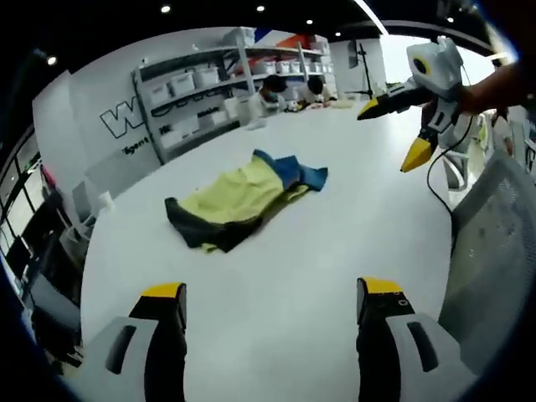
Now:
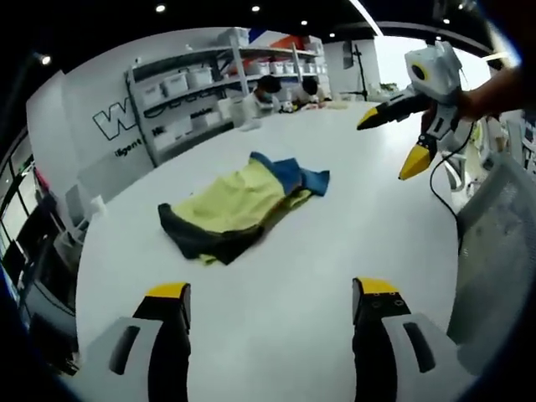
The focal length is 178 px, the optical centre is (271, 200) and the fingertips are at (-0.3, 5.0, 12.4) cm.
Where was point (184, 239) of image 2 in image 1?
[188, 230]
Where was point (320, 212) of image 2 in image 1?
[318, 206]
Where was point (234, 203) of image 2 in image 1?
[236, 197]
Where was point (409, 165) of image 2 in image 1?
[410, 158]
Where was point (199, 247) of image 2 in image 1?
[202, 236]
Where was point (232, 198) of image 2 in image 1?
[234, 192]
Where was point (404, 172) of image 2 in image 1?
[406, 165]
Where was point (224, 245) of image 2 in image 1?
[224, 235]
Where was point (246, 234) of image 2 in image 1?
[246, 224]
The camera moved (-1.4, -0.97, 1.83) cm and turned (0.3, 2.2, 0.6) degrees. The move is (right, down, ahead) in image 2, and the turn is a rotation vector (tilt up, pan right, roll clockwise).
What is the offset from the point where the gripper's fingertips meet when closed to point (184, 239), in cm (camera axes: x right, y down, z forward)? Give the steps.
Match in image 1: (188, 230)
Lens distortion: small
With the camera's turn undone = (188, 230) rotated by (-0.3, -2.2, -0.6) degrees = (180, 232)
Shift in y = 232 − 239 = -7 px, too small to triangulate
Estimated depth ≈ 27.5 cm
Right of the camera ≈ -15.0 cm
Down from the camera ≈ 6.8 cm
From the fingertips = (right, down, depth) − fingertips = (-15.0, 6.8, 27.5) − (-0.3, 5.0, 12.4) = (-14.7, 1.8, 15.1) cm
Between the fingers? no
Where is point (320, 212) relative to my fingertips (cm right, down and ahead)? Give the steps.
Match in image 1: (318, 206)
Lens distortion: small
With the camera's turn undone = (318, 206) rotated by (-0.3, -2.2, -0.6) degrees = (311, 206)
Shift in x = 311 − 320 = -9 px, too small to triangulate
Estimated depth ≈ 29.9 cm
Right of the camera ≈ 8.4 cm
Down from the camera ≈ 2.0 cm
From the fingertips = (right, down, depth) − fingertips = (8.4, 2.0, 29.9) − (-0.3, 5.0, 12.4) = (8.7, -3.0, 17.5) cm
Between the fingers? no
